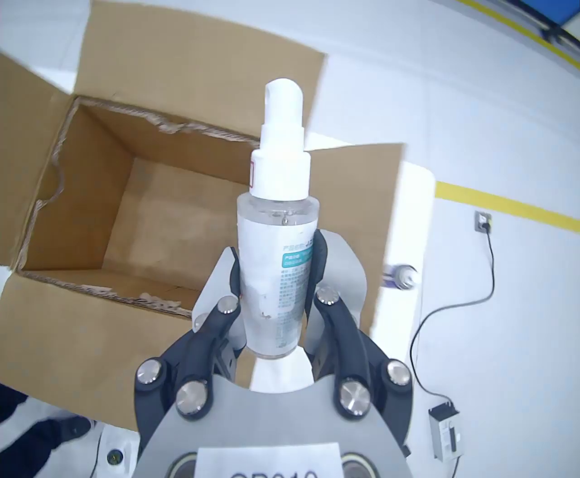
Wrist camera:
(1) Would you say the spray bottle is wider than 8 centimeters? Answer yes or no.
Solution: No
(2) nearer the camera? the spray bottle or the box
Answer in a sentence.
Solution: The spray bottle is in front.
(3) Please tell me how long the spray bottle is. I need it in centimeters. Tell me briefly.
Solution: Roughly 13.1 centimeters at its longest.
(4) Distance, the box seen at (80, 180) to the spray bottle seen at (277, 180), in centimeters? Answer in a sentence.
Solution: They're about 37.3 centimeters apart.
